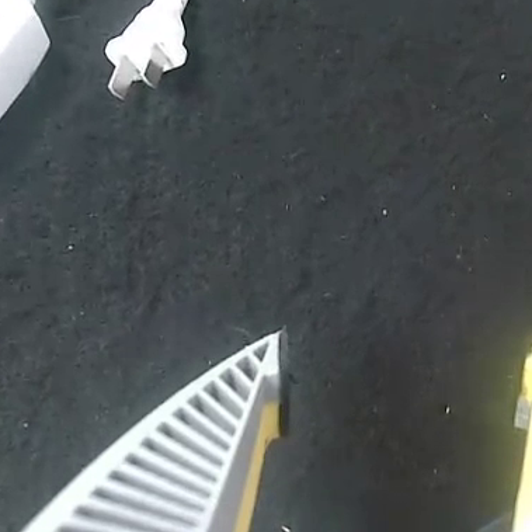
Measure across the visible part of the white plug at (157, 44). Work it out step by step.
Physical size ≈ 2.1 cm
Endpoints: (133, 21), (180, 65)
Apparent size = √((180 − 133)² + (65 − 21)²) = 64 px
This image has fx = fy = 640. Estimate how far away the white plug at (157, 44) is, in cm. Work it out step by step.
Distance from the camera = focal length × physical size ÷ apparent size = 640 × 2.1 ÷ 64 = 21.0 cm
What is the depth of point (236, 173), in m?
0.199
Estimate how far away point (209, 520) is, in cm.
8.2
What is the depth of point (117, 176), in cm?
19.6
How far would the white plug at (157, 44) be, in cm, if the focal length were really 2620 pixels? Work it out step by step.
Distance from the camera = focal length × physical size ÷ apparent size = 2620 × 2.1 ÷ 64 = 86.0 cm
